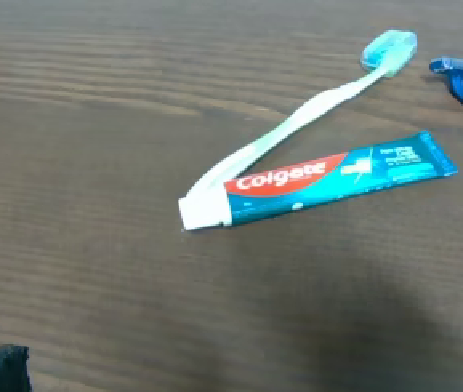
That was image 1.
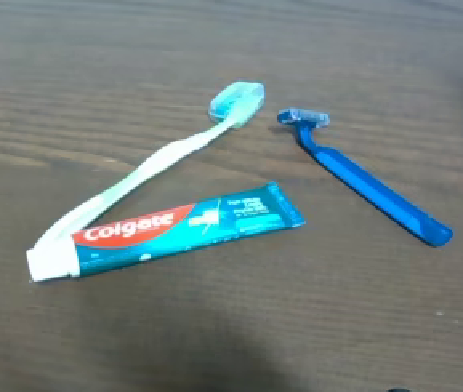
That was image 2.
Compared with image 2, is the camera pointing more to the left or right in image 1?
left
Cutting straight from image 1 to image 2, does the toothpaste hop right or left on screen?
left
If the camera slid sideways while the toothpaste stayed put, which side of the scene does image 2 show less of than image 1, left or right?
left
